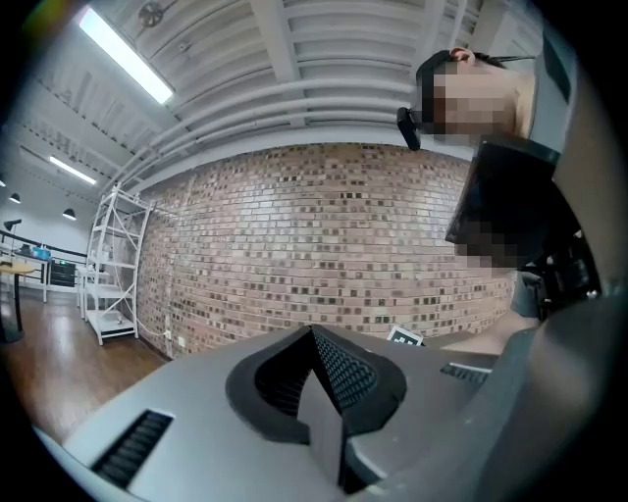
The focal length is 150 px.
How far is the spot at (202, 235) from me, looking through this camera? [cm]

122.3 centimeters

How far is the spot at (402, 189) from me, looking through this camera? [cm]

106.8 centimeters

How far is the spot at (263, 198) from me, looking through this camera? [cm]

120.9 centimeters

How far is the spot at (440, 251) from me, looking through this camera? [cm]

93.3 centimeters

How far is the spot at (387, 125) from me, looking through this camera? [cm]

126.1 centimeters

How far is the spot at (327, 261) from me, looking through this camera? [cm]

103.2 centimeters

